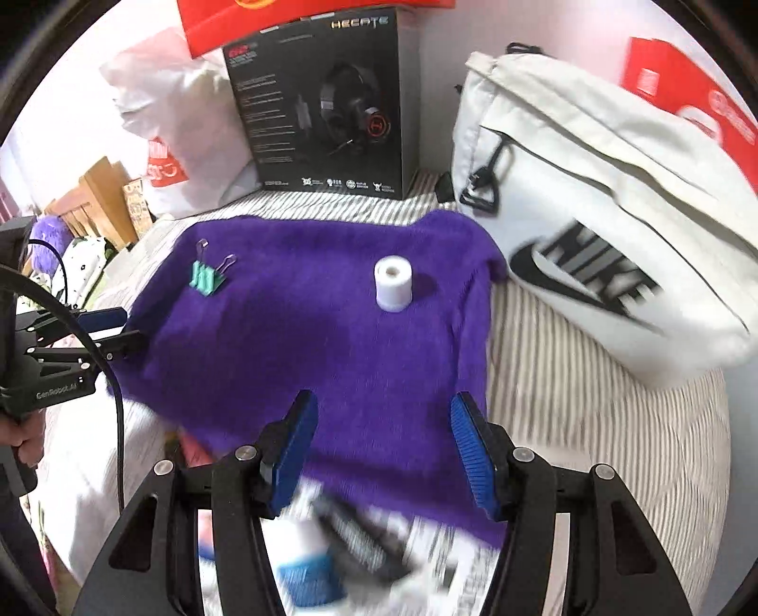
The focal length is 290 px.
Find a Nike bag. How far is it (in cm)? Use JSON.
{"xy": [609, 204], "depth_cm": 14.3}
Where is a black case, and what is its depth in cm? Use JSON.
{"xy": [325, 88], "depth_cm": 22.6}
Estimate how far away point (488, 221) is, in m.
0.220
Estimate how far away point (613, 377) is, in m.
0.194
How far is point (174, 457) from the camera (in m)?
0.167
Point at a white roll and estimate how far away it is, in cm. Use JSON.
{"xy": [393, 272], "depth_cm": 22.7}
